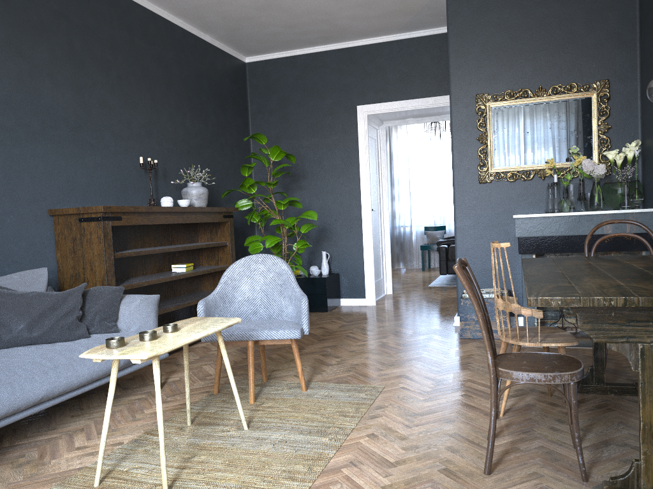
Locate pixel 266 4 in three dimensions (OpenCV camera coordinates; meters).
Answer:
(-0.55, -2.28, 5.16)

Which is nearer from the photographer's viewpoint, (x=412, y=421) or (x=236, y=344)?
(x=412, y=421)

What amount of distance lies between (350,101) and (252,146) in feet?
4.33

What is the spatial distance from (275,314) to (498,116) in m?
2.73

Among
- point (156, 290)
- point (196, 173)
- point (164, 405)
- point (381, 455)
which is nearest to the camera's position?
point (381, 455)

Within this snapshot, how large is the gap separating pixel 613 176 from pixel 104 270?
13.1ft

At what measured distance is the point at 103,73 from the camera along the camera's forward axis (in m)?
4.42

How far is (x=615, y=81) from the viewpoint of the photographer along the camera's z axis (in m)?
4.57

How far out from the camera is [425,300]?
21.8 ft

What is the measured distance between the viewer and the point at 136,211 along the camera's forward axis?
402 centimetres

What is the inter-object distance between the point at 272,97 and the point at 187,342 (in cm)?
497

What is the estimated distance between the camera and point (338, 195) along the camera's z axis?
6.56 m

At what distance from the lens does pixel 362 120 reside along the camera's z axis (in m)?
6.37

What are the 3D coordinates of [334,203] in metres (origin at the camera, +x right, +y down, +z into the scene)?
(0.09, -0.58, 6.58)

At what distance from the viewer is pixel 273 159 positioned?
219 inches

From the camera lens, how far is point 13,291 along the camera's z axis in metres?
3.01

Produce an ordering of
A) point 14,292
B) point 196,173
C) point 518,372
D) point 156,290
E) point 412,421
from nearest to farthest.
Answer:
point 518,372 < point 412,421 < point 14,292 < point 156,290 < point 196,173

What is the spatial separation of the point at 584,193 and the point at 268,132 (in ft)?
12.1

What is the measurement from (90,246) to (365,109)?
3618 mm

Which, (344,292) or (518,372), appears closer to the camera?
(518,372)

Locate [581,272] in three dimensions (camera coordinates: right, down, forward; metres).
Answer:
(1.09, 0.08, 2.42)

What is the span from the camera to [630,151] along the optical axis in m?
4.37

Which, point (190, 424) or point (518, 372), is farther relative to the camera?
point (190, 424)
